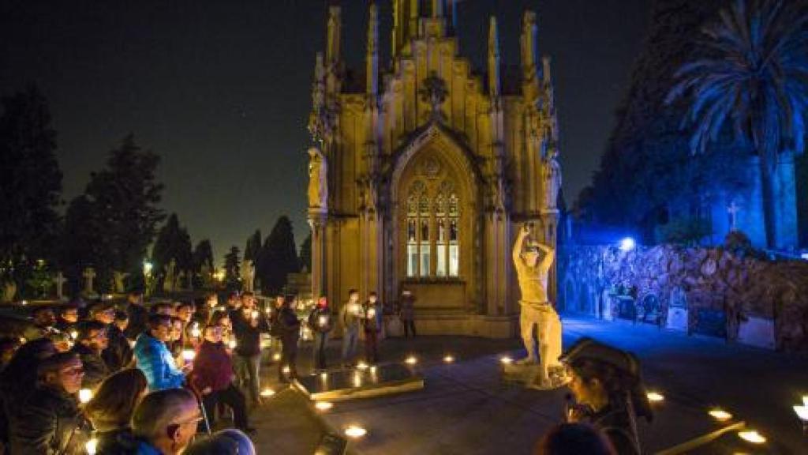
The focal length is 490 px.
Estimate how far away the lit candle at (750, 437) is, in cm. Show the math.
Endpoints: (738, 435), (766, 438)
Actual span ≈ 39.6 cm
Apparent span = √((766 - 738)² + (438 - 435)²) = 28 px
Distance from the camera = focal length · actual span / apparent span = 490 · 39.6 / 28 = 693.0 cm
